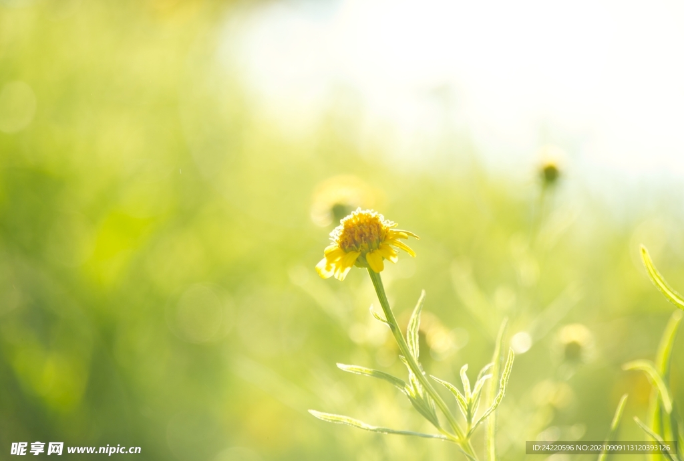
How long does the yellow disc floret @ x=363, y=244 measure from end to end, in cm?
2.8 centimetres.
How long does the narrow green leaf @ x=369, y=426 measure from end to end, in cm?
3.4 centimetres.
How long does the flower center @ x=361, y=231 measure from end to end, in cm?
1.7 centimetres.
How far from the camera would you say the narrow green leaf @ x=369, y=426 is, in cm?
16.5 centimetres.
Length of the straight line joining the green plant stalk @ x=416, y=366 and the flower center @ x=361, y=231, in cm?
4.6 centimetres.
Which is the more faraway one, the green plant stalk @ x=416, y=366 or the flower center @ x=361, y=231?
The flower center.
